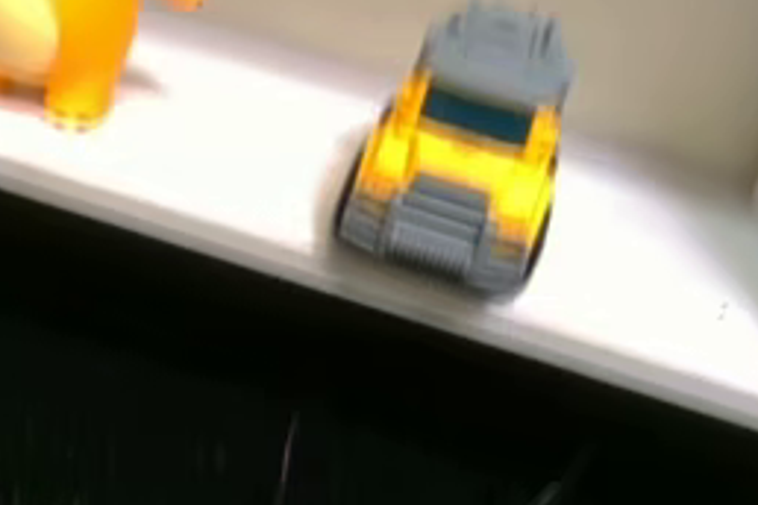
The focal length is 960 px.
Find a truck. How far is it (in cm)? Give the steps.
Location: (456, 148)
Endpoints: (383, 109), (558, 171)
Size in pixels = sqrt((558 - 383)^2 + (171 - 109)^2) = 186 px
True size: about 5.4 cm
Depth = focal length * true size / size in pixels = 960 * 5.4 / 186 = 27.9 cm
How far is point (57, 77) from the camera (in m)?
0.329
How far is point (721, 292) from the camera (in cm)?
34.1
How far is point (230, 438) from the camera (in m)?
0.363
